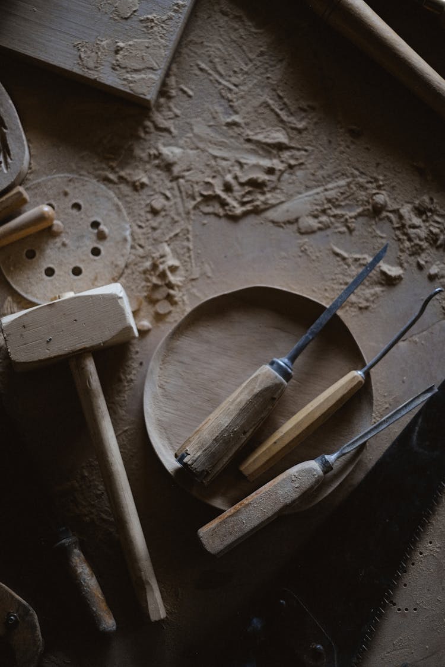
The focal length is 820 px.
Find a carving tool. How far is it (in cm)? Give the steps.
Position in the image: (251, 400)
Edges: (188, 470), (387, 244)
Size in pixels = sqrt((387 - 188)^2 + (470 - 244)^2) = 301 px
True size ≈ 28.2 cm
Distance = focal length * true size / size in pixels = 820 * 28.2 / 301 = 76.8 cm
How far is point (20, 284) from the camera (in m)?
0.858
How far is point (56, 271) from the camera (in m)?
0.862
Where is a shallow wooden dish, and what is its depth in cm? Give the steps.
Position in the image: (232, 361)
Edges: (144, 395), (364, 363)
Size in pixels = sqrt((364 - 144)^2 + (395 - 363)^2) = 222 px
True size ≈ 22.6 cm
Distance = focal length * true size / size in pixels = 820 * 22.6 / 222 = 83.5 cm
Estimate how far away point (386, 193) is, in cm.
88.2
